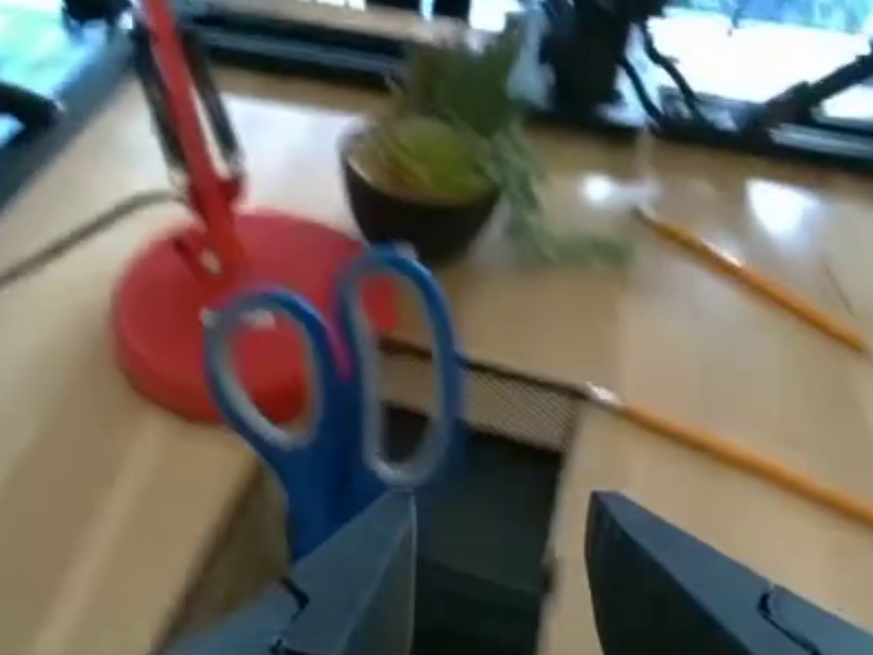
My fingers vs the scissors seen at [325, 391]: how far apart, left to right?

4.3 centimetres to the left, approximately.

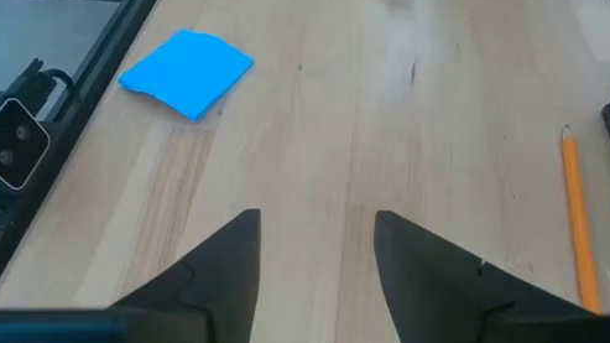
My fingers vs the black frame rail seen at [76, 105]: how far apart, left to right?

16.1 centimetres to the left, approximately.

